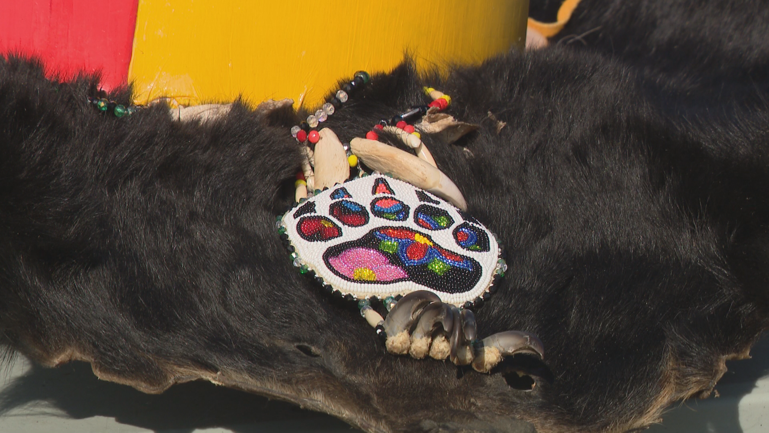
Question: Give the true size of the beaded medallion @ (392, 243) along its longest axis. Give it in centimeters. Roughly is fine.
Answer: roughly 12 cm

Question: From the camera, how far is the beaded medallion @ (392, 243), in centimeters? Roughly is fine.
Answer: roughly 53 cm

